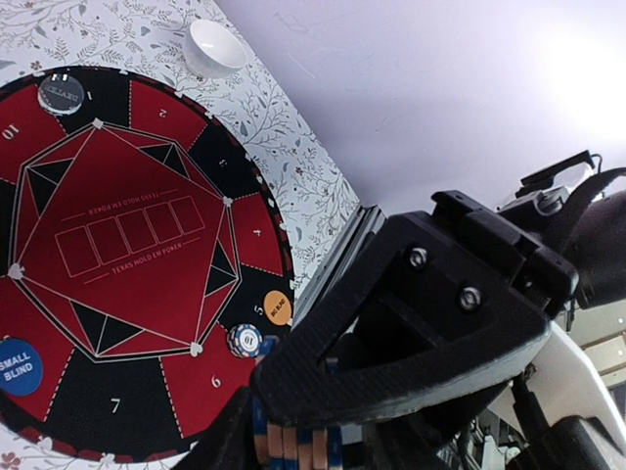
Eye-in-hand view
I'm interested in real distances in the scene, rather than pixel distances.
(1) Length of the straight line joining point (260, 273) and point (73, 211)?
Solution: Roughly 254 millimeters.
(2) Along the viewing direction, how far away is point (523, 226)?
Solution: Roughly 194 millimeters.
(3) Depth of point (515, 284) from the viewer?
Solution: Roughly 97 millimeters.
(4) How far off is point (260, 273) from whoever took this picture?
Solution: Roughly 450 millimeters.
